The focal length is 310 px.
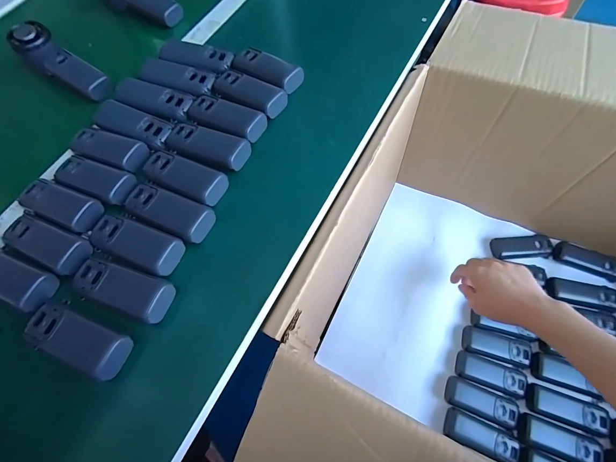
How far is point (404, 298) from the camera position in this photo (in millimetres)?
552

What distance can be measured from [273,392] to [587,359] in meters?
0.322

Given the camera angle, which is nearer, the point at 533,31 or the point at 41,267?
the point at 41,267

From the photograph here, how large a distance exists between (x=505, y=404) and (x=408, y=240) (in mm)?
297

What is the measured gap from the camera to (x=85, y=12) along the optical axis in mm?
705

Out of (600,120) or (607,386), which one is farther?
(600,120)

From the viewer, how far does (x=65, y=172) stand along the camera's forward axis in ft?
1.217

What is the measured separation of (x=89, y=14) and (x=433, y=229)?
2.973 feet

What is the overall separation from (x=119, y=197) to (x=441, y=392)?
53.7cm

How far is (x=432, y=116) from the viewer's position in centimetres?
47.3

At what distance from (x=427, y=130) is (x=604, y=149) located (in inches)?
8.73

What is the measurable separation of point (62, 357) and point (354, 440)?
0.873ft

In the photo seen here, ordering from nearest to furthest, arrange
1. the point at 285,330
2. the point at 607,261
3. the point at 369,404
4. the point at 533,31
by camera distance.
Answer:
1. the point at 369,404
2. the point at 285,330
3. the point at 533,31
4. the point at 607,261

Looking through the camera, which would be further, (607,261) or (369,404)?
(607,261)

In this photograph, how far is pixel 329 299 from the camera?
0.562 metres

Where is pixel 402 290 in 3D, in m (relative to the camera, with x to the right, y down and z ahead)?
(0.172, 0.109, 0.558)

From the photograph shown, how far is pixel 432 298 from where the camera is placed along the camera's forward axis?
0.550 metres

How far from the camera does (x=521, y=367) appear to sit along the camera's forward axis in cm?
49.0

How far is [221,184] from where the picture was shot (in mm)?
341

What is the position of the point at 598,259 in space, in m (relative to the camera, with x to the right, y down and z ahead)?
(0.509, 0.051, 0.537)

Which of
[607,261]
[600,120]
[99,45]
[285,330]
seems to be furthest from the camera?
[99,45]

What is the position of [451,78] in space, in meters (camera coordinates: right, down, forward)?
(0.193, -0.203, 0.411)

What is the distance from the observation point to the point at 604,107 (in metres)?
0.357
